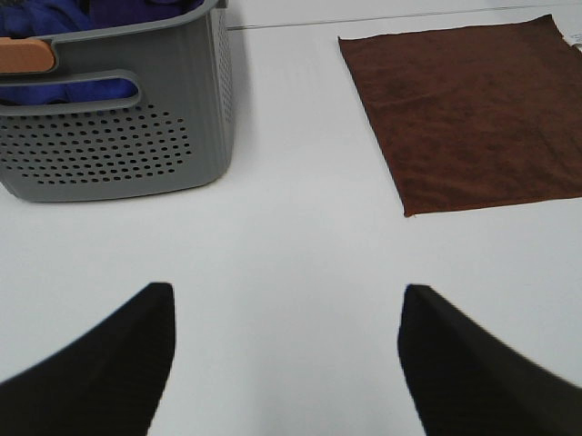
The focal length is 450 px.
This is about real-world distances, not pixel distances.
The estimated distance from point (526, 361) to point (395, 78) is 22 inches.
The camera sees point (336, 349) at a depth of 14 inches.
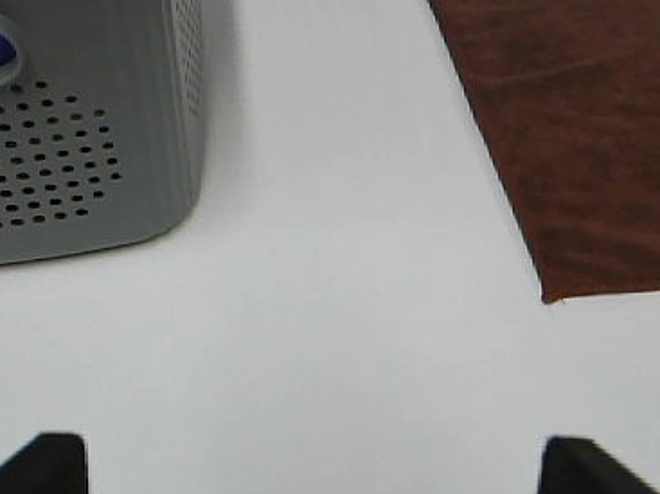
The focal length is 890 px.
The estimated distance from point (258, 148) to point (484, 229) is 6 inches.
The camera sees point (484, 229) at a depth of 19 inches.
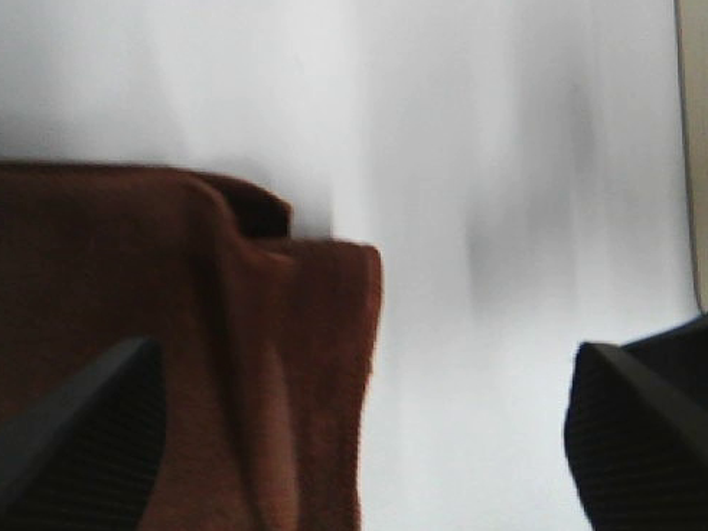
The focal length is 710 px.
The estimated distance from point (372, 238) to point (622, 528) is 7 inches.
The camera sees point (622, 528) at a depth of 4 inches.
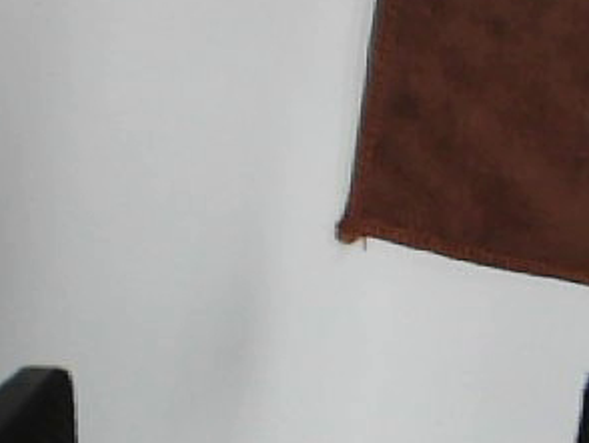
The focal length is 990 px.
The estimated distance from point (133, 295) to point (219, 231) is 1 inch.
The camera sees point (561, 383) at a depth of 13 inches.
